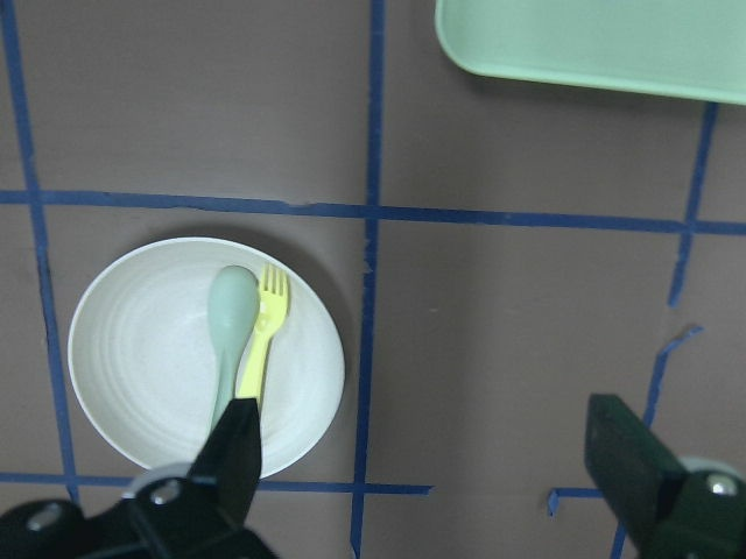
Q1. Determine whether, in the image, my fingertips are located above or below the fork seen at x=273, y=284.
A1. Below

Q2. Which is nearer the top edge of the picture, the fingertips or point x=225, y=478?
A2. The fingertips

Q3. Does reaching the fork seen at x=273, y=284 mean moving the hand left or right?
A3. Left

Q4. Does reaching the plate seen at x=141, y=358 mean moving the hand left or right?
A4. Left

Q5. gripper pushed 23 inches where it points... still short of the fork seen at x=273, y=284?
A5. No

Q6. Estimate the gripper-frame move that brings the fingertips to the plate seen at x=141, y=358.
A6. Left: 8.0 inches, then down: 3.0 inches, then forward: 9.8 inches

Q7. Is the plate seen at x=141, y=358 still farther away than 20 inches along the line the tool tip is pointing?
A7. No

